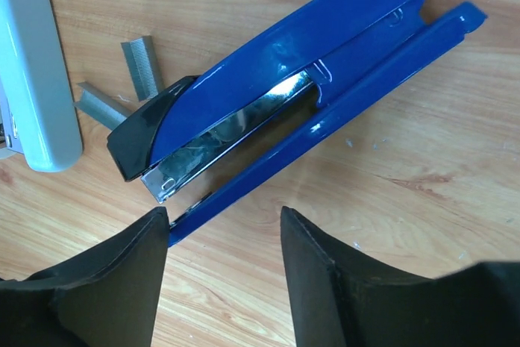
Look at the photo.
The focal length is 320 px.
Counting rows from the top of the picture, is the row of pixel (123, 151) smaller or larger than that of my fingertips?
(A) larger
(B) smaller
(B)
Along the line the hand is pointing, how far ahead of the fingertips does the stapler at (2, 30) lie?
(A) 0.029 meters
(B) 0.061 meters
(B)
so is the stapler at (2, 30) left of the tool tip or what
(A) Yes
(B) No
(A)
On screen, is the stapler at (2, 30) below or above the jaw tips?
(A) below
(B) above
(B)
